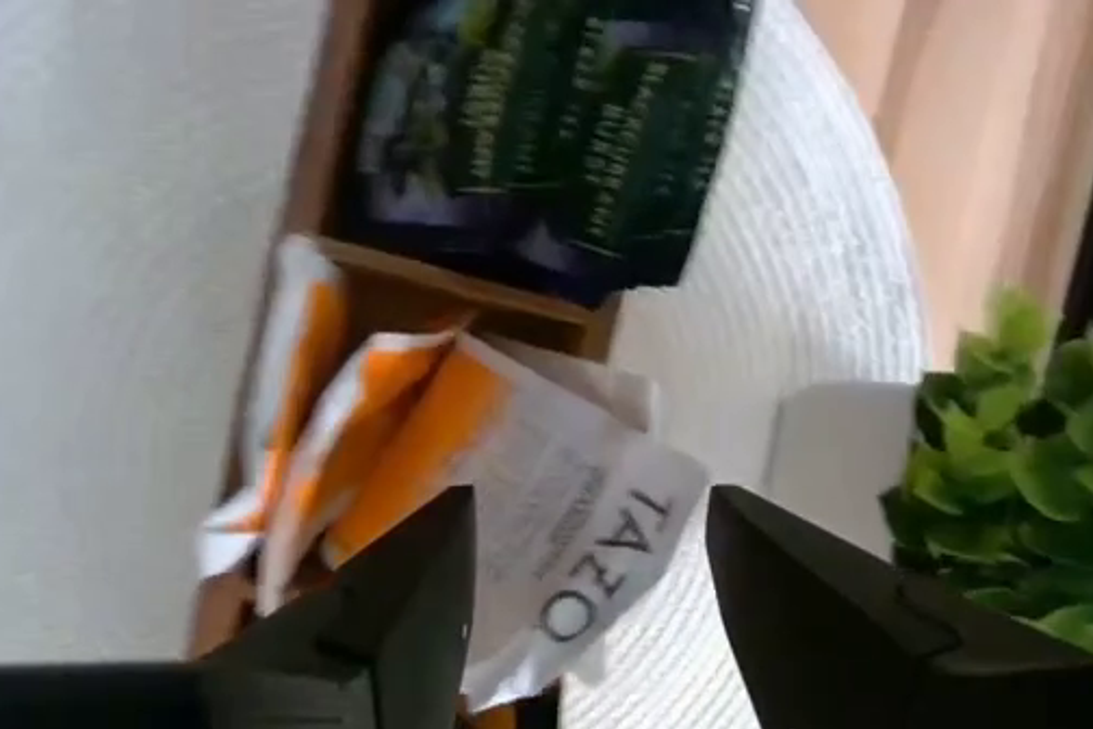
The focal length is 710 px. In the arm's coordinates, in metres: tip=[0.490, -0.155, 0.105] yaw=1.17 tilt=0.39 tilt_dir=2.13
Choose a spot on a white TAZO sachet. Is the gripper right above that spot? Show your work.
White TAZO sachet: at (580, 521)
Spot straight below the gripper: (558, 478)
Error right in the picture ≈ 0.003 m
Error up in the picture ≈ -0.007 m
Picture right, in the arm's axes = (cos(yaw), sin(yaw)) = (cos(1.17), sin(1.17)) = (0.390, 0.921)
Picture up, in the arm's axes = (-sin(yaw), cos(yaw)) = (-0.921, 0.390)
Move = error right · picture right + error up · picture up = 0.003 · (0.390, 0.921) + (-0.007) · (-0.921, 0.390) = (0.008, 0.000) m
Goal = tip + move = (0.490, -0.155) + (0.008, 0.000) = (0.498, -0.155) m
Distance to move = √(0.008² + 0.000²) = 0.008 m
Lined up (within 0.02 m)? 0.008 < 0.02, so yes
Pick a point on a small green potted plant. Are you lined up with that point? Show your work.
Small green potted plant: at (1068, 500)
Spot straight below the gripper: (558, 478)
Error right in the picture ≈ 0.082 m
Error up in the picture ≈ 0.000 m
Picture right, in the arm's axes = (cos(yaw), sin(yaw)) = (cos(1.17), sin(1.17)) = (0.390, 0.921)
Picture up, in the arm's axes = (-sin(yaw), cos(yaw)) = (-0.921, 0.390)
Move = error right · picture right + error up · picture up = 0.082 · (0.390, 0.921) + 0.000 · (-0.921, 0.390) = (0.032, 0.076) m
Goal = tip + move = (0.490, -0.155) + (0.032, 0.076) = (0.522, -0.079) m
Distance to move = √(0.032² + 0.076²) = 0.082 m
Lined up (within 0.02 m)? 0.082 ≥ 0.02, so no
